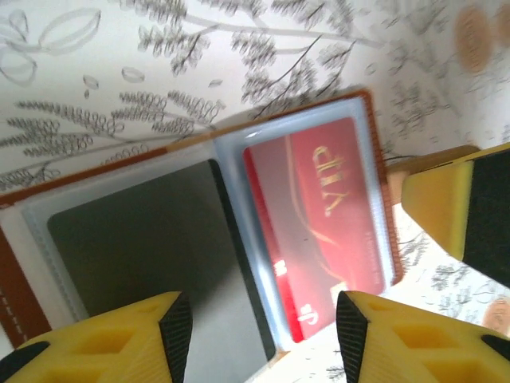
To bring the red credit card at [319, 223] to the dark grey credit card at [143, 247], should the robot move it toward the left or the right side of the image?
Left

If the gripper moves 0.8 inches straight forward, do its fingertips undershoot the position level with the dark grey credit card at [143, 247]? Answer yes or no.
No

To move away from the dark grey credit card at [143, 247], should the gripper go up or down in the image?
Down

